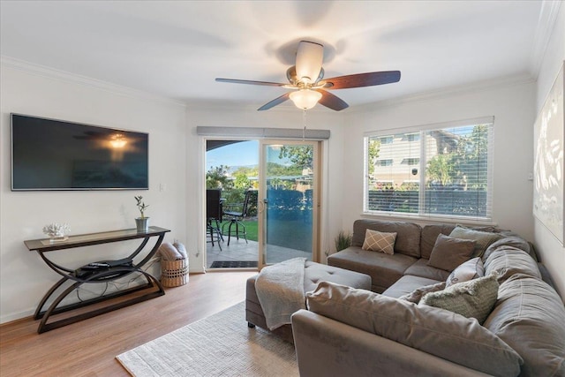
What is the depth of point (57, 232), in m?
2.633
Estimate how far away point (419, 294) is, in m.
1.546
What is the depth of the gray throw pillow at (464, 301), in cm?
126.6
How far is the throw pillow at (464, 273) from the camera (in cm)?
193.2
